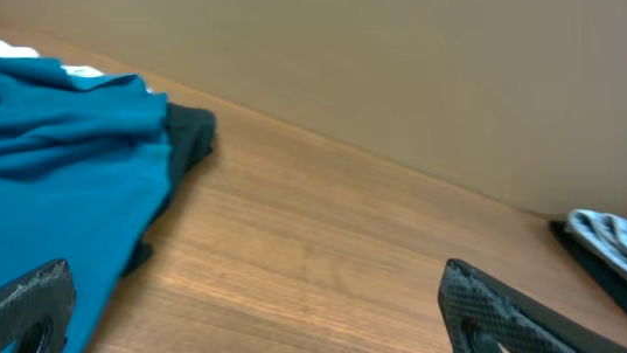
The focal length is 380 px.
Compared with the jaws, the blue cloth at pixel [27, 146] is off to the left.
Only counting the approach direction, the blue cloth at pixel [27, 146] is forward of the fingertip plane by 203 mm.
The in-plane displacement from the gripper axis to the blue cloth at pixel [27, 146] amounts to 189 mm left and 65 mm down.
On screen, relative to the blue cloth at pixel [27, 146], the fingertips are lower.
